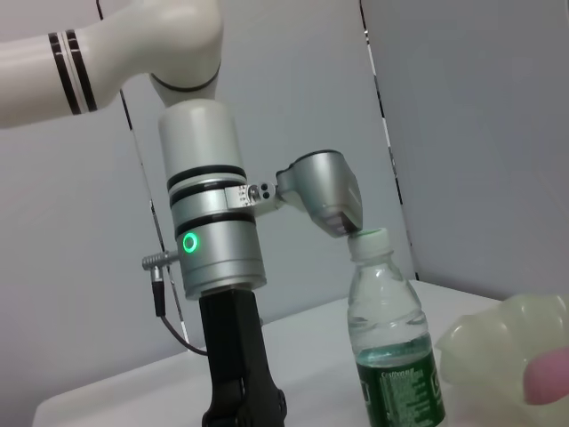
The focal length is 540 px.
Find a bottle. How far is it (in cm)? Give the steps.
Pixel: (389, 338)
Edge pixels: (350, 340), (427, 323)
Span in the image = √((427 − 350)² + (340 − 323)²) = 79 px
Actual span ≈ 5.8 cm
Distance = focal length × actual span ÷ span in the image = 540 × 5.8 ÷ 79 = 39.6 cm
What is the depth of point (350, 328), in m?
0.414
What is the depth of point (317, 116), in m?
0.871
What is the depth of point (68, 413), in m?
0.675
